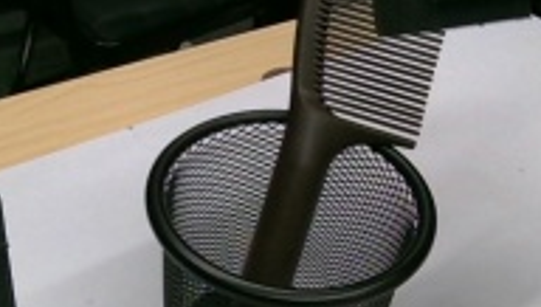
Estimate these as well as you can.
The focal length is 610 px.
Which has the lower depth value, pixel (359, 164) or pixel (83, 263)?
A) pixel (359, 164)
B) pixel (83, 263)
A) pixel (359, 164)
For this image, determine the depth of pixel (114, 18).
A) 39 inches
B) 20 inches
A) 39 inches
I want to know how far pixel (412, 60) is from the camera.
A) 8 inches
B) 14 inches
A) 8 inches
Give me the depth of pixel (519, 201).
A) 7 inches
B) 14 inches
B) 14 inches
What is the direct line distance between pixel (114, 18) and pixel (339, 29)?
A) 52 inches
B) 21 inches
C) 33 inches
C) 33 inches
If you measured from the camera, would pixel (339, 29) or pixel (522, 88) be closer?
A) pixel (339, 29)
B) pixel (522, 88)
A) pixel (339, 29)
